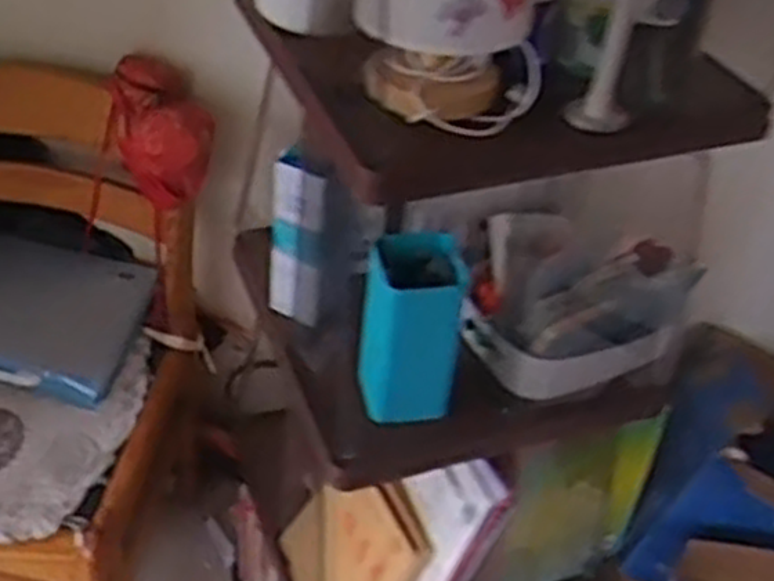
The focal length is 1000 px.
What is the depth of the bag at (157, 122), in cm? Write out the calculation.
Edges: (116, 64), (199, 192)
True size: about 19.3 cm
Apparent size = sqrt((199 - 116)^2 + (192 - 64)^2) = 153 px
Depth = focal length * true size / apparent size = 1000 * 19.3 / 153 = 126.1 cm
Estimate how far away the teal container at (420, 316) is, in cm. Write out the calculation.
Edges: (423, 231), (399, 424)
True size: about 17.9 cm
Apparent size = sqrt((423 - 399)^2 + (424 - 231)^2) = 194 px
Depth = focal length * true size / apparent size = 1000 * 17.9 / 194 = 92.3 cm
